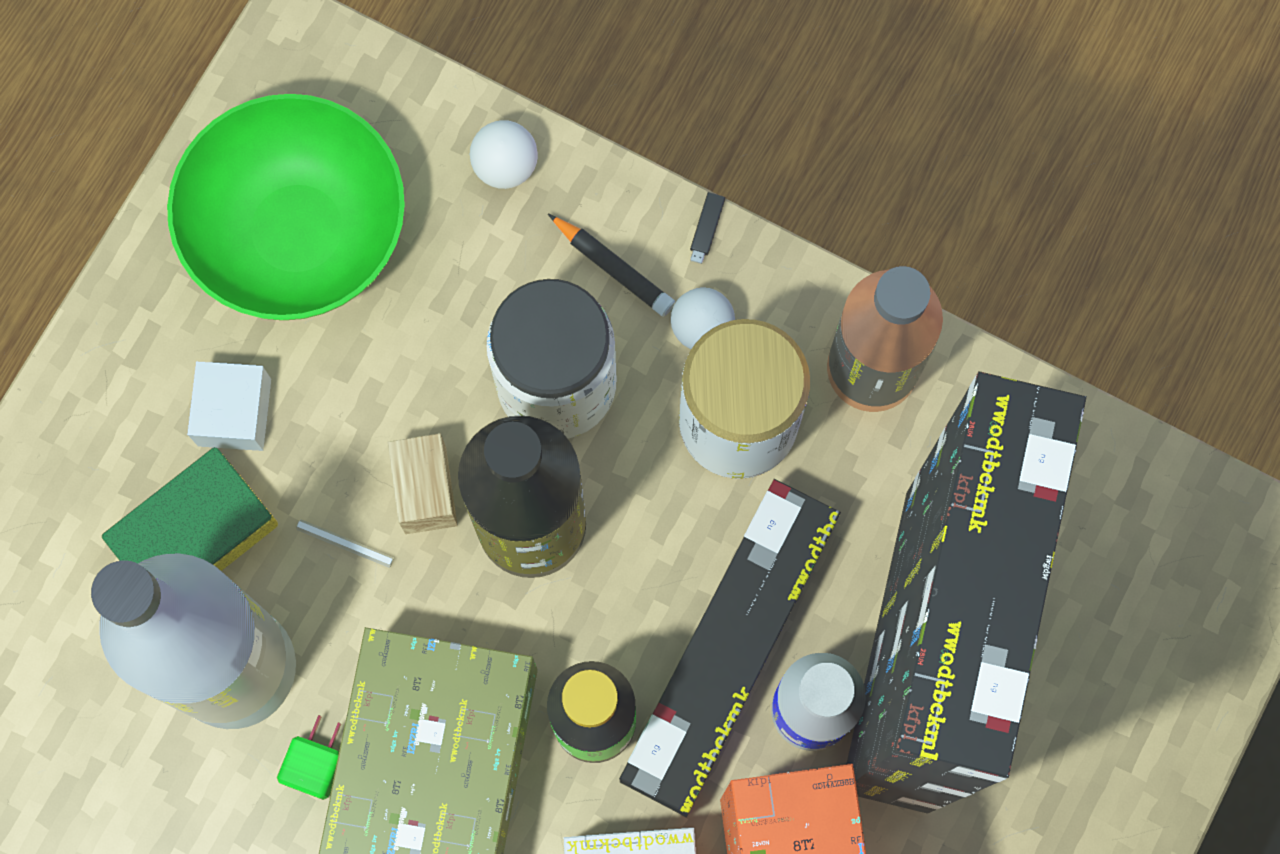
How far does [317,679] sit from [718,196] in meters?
0.393

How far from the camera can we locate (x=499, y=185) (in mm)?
1406

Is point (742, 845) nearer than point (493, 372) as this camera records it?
Yes

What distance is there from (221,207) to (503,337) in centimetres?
24.1

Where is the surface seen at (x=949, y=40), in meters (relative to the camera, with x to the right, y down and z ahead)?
(0.331, -0.413, 2.388)

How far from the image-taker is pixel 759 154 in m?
2.359

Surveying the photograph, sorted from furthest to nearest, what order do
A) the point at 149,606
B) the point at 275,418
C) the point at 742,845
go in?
the point at 275,418 → the point at 742,845 → the point at 149,606

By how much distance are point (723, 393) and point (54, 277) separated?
1240mm

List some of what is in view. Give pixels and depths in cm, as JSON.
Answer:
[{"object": "ball", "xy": [699, 314], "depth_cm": 137.0}, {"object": "marker", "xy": [616, 267], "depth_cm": 140.5}]

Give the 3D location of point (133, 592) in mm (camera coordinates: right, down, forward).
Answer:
(-242, 79, 1067)

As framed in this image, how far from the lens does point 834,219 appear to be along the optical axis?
7.687 feet

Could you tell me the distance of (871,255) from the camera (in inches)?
91.90

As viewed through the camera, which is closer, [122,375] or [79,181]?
[122,375]

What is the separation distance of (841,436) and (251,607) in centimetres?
39.0

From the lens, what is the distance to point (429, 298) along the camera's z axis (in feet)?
4.636

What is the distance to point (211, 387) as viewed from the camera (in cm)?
136.6

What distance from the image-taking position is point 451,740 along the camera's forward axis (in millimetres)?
1283

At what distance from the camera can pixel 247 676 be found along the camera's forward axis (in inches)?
48.36
